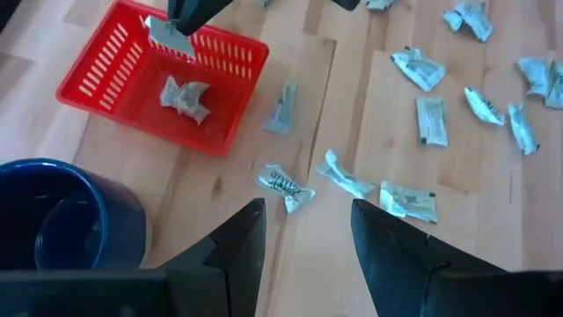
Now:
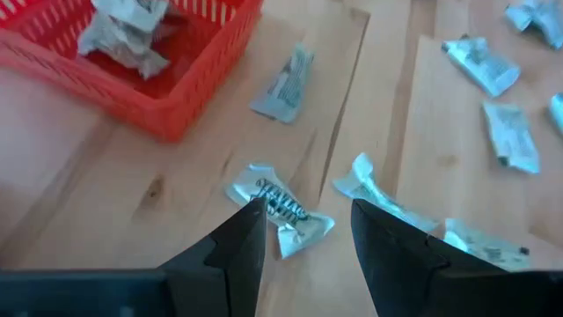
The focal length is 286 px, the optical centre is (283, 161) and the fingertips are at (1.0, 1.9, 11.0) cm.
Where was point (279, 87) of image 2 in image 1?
[277, 114]
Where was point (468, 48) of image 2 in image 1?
[407, 59]
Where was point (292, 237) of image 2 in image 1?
[292, 202]
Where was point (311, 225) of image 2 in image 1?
[302, 195]
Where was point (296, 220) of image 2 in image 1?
[294, 193]
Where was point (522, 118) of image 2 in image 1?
[440, 108]
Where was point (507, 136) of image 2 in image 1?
[428, 122]
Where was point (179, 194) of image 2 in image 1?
[230, 186]
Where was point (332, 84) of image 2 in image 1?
[311, 103]
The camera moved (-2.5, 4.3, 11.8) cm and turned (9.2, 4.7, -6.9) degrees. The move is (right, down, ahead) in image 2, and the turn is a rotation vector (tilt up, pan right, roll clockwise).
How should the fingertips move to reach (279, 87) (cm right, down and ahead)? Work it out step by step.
In image 1: (277, 114)
Lens distortion: small
With the camera's turn undone = (277, 114) rotated by (-9.2, -4.7, 6.9) degrees = (257, 158)
Parallax in y = 158 - 87 = 71 px
Pixels from centre = 158 - 161 = -3 px
Depth = (focal length · move down - pixels from centre · move ahead) / parallax = (286 · 4.3 - (-3) · 11.8) / 71 = (1229.8 - (-35.4)) / 71 = 1265.2 / 71 = 17.8 cm
Right of the camera = (x - centre x) · depth / focal length = (279 - 283) · 17.8 / 286 = -0.2 cm
Down from the camera = (y - centre y) · depth / focal length = (87 - 161) · 17.8 / 286 = -4.6 cm
From the fingertips = (right, down, depth) - fingertips = (-0.2, -4.6, 17.8) - (1.0, 1.9, 11.0) = (-1.2, -6.5, 6.8) cm
Would the fingertips close on that exact spot? no
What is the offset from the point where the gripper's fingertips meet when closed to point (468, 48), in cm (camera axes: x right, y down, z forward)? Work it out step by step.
In image 1: (407, 59)
Lens distortion: small
With the camera's turn undone = (407, 59) rotated by (-9.2, -4.7, 6.9) degrees = (384, 124)
Parallax in x = 384 - 468 = -84 px
Pixels from centre = 384 - 283 = 101 px
Depth = (focal length · move right - pixels from centre · move ahead) / parallax = (286 · (-2.5) - 101 · 11.8) / (-84) = (-715 - 1191.8) / (-84) = -1906.8 / (-84) = 22.7 cm
Right of the camera ≈ 14.9 cm
Down from the camera ≈ -9.0 cm
From the fingertips = (right, down, depth) - fingertips = (14.9, -9.0, 22.7) - (1.0, 1.9, 11.0) = (13.9, -10.9, 11.7) cm
Would the fingertips close on that exact spot? no
